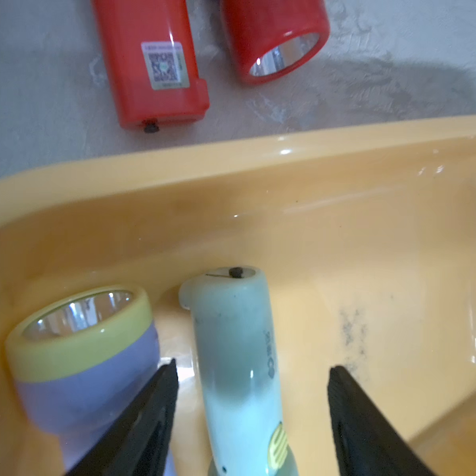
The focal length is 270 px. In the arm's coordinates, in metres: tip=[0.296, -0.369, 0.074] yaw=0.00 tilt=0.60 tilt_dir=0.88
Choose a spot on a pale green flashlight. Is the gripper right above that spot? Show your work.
Pale green flashlight: at (237, 350)
Going straight down, the gripper lands at: (246, 367)
Offset right in the picture ≈ -0.003 m
Offset up in the picture ≈ 0.006 m
Picture right, in the arm's axes = (cos(yaw), sin(yaw)) = (cos(0.00), sin(0.00)) = (1.000, 0.000)
Picture up, in the arm's axes = (-sin(yaw), cos(yaw)) = (0.000, 1.000)
Move = offset right × picture right + offset up × picture up = -0.003 × (1.000, 0.000) + 0.006 × (0.000, 1.000) = (-0.003, 0.006) m
Goal = tip + move = (0.296, -0.369) + (-0.003, 0.006) = (0.293, -0.363) m
Length of the move = √((-0.003)² + 0.006²) = 0.007 m
Lined up (within 0.02 m)? 0.007 < 0.02, so yes
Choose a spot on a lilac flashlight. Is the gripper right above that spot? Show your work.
Lilac flashlight: at (85, 370)
Going straight down, the gripper lands at: (246, 367)
Offset right in the picture ≈ -0.054 m
Offset up in the picture ≈ 0.008 m
Picture right, in the arm's axes = (cos(yaw), sin(yaw)) = (cos(0.00), sin(0.00)) = (1.000, 0.000)
Picture up, in the arm's axes = (-sin(yaw), cos(yaw)) = (0.000, 1.000)
Move = offset right × picture right + offset up × picture up = -0.054 × (1.000, 0.000) + 0.008 × (0.000, 1.000) = (-0.054, 0.008) m
Goal = tip + move = (0.296, -0.369) + (-0.054, 0.008) = (0.242, -0.361) m
Length of the move = √((-0.054)² + 0.008²) = 0.055 m
Lined up (within 0.02 m)? 0.055 ≥ 0.02, so no
